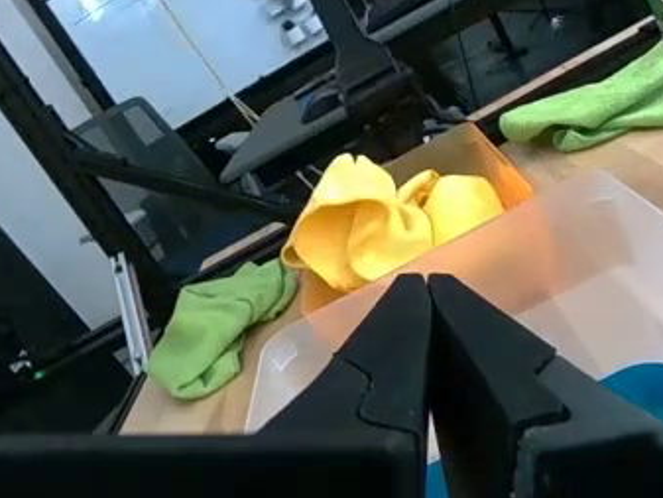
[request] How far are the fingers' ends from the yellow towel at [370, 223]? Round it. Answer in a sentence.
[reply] Distance from the claw tips to the yellow towel at [370, 223] is estimated at 16 inches.
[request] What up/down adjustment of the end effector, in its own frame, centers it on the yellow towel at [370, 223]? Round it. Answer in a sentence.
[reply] In the gripper frame, the vertical correction needed to align with the yellow towel at [370, 223] is 6 inches down.
